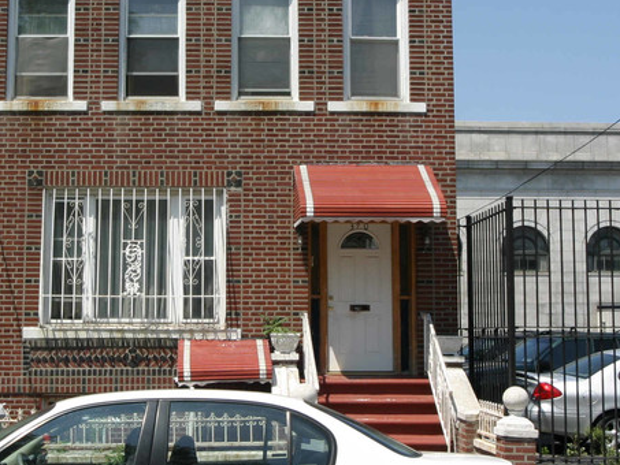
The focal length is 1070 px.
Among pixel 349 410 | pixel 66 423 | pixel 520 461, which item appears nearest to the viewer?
pixel 66 423

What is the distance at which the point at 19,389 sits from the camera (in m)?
13.3

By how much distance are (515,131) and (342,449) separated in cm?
2775

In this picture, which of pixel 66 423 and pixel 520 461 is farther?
pixel 520 461

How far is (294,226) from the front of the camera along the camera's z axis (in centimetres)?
1367

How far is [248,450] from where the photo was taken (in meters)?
5.96

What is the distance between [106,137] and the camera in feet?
45.3

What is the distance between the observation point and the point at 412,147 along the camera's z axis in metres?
14.2

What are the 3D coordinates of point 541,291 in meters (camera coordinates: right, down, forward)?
(6.14, 1.59, 29.39)

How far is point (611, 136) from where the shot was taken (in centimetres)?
3338

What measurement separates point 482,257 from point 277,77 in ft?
11.7

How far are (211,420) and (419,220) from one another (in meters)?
7.39

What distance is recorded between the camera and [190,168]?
13846 millimetres

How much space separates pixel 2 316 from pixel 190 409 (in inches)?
318

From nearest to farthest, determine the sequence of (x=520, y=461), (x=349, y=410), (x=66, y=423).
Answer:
(x=66, y=423)
(x=520, y=461)
(x=349, y=410)

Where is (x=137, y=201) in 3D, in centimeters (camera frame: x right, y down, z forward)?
(-225, -40, 1383)

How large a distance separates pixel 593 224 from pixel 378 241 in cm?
1864

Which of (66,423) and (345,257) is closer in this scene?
(66,423)

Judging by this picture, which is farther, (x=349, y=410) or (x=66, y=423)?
(x=349, y=410)

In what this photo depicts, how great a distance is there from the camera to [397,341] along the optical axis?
14041 mm

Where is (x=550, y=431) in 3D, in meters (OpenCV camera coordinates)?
(2.88, 2.40, 13.23)

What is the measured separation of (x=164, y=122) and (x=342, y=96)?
2.36 m

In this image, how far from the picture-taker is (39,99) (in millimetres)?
13776
